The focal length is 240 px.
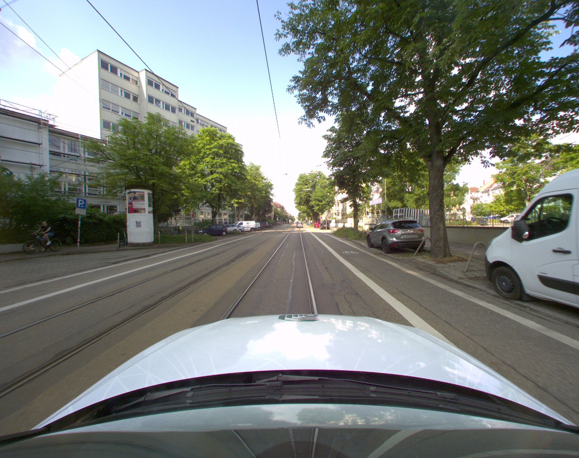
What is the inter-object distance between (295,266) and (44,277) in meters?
8.27

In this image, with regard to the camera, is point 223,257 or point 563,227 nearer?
point 563,227

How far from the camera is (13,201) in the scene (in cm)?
1387

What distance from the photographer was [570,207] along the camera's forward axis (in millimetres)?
3600

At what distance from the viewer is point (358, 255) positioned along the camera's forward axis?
11.5 m

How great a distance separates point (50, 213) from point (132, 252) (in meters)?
4.94

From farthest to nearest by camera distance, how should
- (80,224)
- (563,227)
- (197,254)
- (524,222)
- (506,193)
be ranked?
(80,224)
(197,254)
(506,193)
(524,222)
(563,227)

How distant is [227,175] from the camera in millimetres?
29477

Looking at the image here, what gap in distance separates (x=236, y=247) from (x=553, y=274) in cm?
1468

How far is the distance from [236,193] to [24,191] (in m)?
20.0

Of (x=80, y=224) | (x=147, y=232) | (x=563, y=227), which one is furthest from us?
(x=80, y=224)

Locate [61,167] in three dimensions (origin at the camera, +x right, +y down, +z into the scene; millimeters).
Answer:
(-23677, -6307, 25530)

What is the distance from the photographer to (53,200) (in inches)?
547

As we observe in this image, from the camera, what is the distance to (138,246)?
59.4 ft

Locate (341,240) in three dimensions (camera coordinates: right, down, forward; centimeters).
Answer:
(468, 100, 2175)

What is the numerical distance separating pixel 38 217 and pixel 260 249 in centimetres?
1331

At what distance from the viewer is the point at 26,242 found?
14.6 m

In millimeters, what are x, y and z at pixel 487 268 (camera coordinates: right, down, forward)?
(4414, 872, 5291)

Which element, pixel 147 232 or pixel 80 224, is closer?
pixel 147 232

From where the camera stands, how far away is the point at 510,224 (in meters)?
4.67

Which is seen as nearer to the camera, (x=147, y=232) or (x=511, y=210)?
(x=511, y=210)

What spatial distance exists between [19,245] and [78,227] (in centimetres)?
494

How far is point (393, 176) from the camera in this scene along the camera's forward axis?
13842 mm
